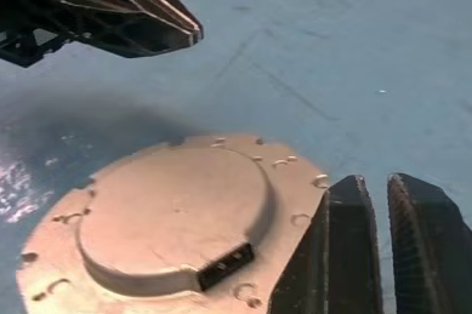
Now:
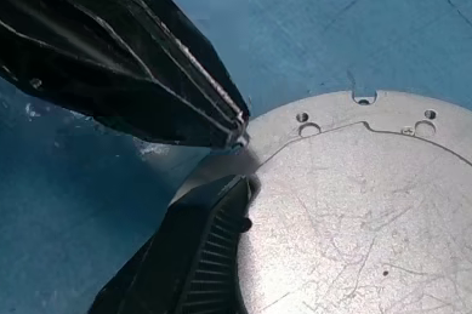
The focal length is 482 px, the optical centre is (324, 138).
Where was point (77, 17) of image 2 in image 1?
moved
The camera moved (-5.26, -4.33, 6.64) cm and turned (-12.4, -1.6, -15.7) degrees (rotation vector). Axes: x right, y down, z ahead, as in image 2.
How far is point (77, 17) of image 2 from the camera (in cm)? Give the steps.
In image 1: it moved, so can't triangulate
Depth by eye ≈ 8.8 cm
